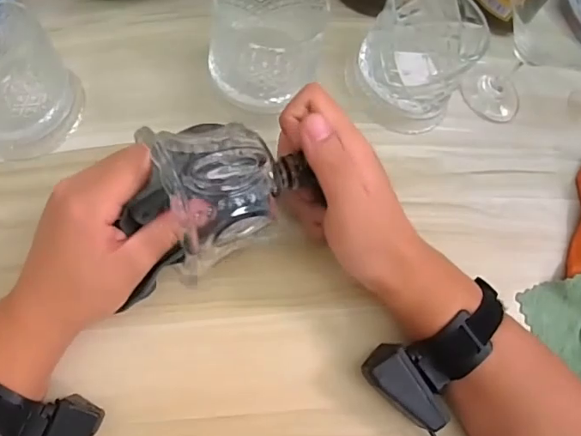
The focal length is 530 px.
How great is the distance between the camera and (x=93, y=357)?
0.346 meters

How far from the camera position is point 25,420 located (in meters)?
0.286

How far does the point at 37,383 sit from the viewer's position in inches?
11.79

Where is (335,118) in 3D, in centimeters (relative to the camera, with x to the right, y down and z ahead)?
(2.9, -6.2, 32.7)

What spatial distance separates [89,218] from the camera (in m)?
0.275

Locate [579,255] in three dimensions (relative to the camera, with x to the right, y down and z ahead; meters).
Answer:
(0.257, 0.018, 0.418)

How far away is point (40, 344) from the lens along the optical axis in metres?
0.294

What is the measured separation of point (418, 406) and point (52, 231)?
26.0 centimetres

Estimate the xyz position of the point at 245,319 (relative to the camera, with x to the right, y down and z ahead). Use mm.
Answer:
(-31, 72, 370)

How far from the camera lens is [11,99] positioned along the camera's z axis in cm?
34.5

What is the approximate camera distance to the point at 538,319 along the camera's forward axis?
404 millimetres

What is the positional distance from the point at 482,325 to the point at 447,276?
0.040m

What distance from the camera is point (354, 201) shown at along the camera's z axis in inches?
11.86

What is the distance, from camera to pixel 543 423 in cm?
29.9
